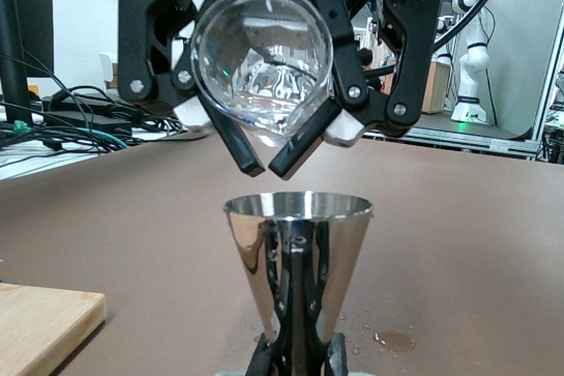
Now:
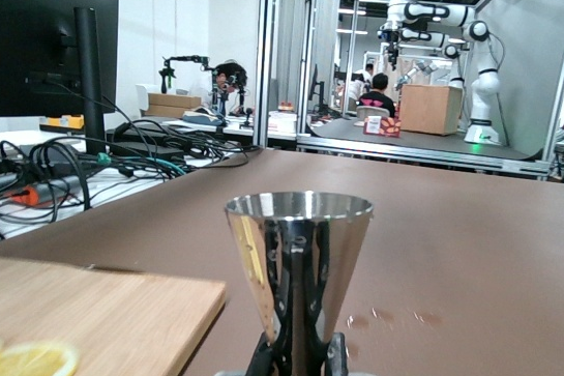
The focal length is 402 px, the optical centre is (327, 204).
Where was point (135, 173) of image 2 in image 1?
[63, 146]
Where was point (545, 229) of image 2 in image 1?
[540, 214]
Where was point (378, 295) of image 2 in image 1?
hidden
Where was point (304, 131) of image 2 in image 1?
hidden
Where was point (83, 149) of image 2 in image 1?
[3, 117]
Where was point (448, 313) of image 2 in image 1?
[421, 332]
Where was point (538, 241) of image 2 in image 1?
[533, 230]
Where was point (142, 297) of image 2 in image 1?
out of view
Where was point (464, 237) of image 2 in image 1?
[446, 224]
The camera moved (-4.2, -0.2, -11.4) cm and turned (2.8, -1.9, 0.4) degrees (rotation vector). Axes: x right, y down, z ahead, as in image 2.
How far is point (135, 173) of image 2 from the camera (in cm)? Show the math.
Same point in image 1: (63, 146)
Lens distortion: small
Corrected for the turn = (63, 146) rotated by (-2.8, 1.9, -0.4) degrees = (83, 169)
Shift in x = 83 - 135 = -52 px
Pixels from centre = 83 - 327 = -244 px
Depth = (focal length * move right - pixels from centre * move ahead) / shift = (402 * (-4.2) - (-244) * (-11.4)) / (-52) = (-1688.4 - 2781.6) / (-52) = -4470 / (-52) = 86.0 cm
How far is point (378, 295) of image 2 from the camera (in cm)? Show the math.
Same point in image 1: hidden, so can't triangulate
Depth: about 42.5 cm
